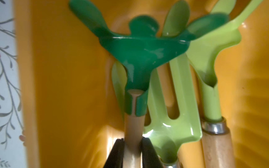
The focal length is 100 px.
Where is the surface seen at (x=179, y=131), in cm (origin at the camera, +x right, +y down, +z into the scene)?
(4.2, 4.2, 9.9)

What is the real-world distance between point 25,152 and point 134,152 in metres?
0.122

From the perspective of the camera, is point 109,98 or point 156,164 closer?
point 156,164

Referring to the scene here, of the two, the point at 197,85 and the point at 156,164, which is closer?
the point at 156,164

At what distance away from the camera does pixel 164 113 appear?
97 mm

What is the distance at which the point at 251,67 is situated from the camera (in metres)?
0.100

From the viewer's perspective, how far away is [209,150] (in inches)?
3.64

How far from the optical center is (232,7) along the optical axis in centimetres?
8.0

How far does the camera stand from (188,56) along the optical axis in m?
0.093

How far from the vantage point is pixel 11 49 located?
9.3cm

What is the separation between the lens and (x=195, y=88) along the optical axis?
0.329 ft

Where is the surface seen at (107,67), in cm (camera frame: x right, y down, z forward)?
(-2.5, -1.4, 9.7)

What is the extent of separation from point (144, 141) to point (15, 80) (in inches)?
5.25

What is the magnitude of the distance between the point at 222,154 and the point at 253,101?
5.4 centimetres

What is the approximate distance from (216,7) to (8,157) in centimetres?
24.0

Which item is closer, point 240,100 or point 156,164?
point 156,164

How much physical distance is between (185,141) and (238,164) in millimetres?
67

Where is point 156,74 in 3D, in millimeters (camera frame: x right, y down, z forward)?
(19, -8, 96)

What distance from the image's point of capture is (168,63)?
9.8 centimetres

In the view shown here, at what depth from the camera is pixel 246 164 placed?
0.340 ft

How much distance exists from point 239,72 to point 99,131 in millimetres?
143
